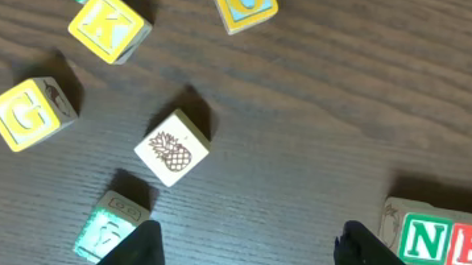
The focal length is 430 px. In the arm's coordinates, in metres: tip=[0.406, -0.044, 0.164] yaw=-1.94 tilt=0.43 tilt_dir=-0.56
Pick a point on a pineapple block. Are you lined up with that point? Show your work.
Pineapple block: at (172, 148)
Going straight down, the gripper lands at: (220, 140)
Offset right in the picture: about -0.028 m
Offset up in the picture: about 0.000 m
Picture right, in the arm's axes = (cos(yaw), sin(yaw)) = (cos(-1.94), sin(-1.94)) = (-0.361, -0.933)
Picture up, in the arm's axes = (-sin(yaw), cos(yaw)) = (0.933, -0.361)
Move = offset right * picture right + offset up * picture up = -0.028 * (-0.361, -0.933) + 0.000 * (0.933, -0.361) = (0.010, 0.026) m
Goal = tip + move = (0.406, -0.044) + (0.010, 0.026) = (0.416, -0.018) m
Length of the move = sqrt(0.010^2 + 0.026^2) = 0.028 m
Lined up (within 0.02 m)? 0.028 >= 0.02, so no
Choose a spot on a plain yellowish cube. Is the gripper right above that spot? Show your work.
Plain yellowish cube: at (107, 27)
Going straight down, the gripper lands at: (220, 140)
Offset right in the picture: about -0.062 m
Offset up in the picture: about 0.065 m
Picture right, in the arm's axes = (cos(yaw), sin(yaw)) = (cos(-1.94), sin(-1.94)) = (-0.361, -0.933)
Picture up, in the arm's axes = (-sin(yaw), cos(yaw)) = (0.933, -0.361)
Move = offset right * picture right + offset up * picture up = -0.062 * (-0.361, -0.933) + 0.065 * (0.933, -0.361) = (0.083, 0.034) m
Goal = tip + move = (0.406, -0.044) + (0.083, 0.034) = (0.489, -0.010) m
Length of the move = sqrt(0.083^2 + 0.034^2) = 0.090 m
Lined up (within 0.02 m)? 0.090 >= 0.02, so no
